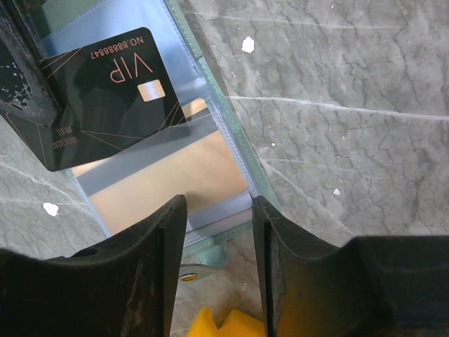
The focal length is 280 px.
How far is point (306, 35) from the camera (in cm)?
14.2
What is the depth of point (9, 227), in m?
0.184
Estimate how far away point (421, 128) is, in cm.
15.1
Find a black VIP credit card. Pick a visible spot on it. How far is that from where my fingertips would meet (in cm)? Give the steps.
Where the fingertips would meet: pixel (224, 197), depth ≈ 14.9 cm
Black VIP credit card: pixel (111, 86), depth ≈ 12.7 cm
Forward = object depth - fingertip depth = 12.7 - 14.9 = -2.2 cm
Right of the fingertips ≈ -5.2 cm
Down from the fingertips ≈ -5.4 cm
Total distance = sqrt(forward^2 + right^2 + down^2) = sqrt((-2.2)^2 + (-5.2)^2 + (-5.4)^2) = 7.8 cm
